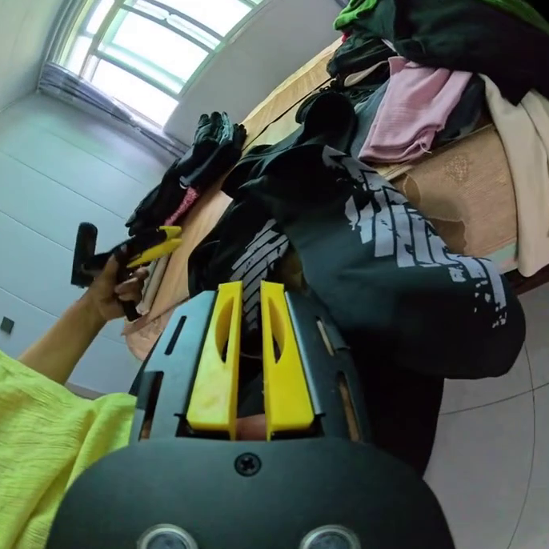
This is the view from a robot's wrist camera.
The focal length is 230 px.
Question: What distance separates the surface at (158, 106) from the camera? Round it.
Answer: 2.2m

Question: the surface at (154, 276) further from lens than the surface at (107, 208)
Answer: no

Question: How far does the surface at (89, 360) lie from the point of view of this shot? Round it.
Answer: 1.4m

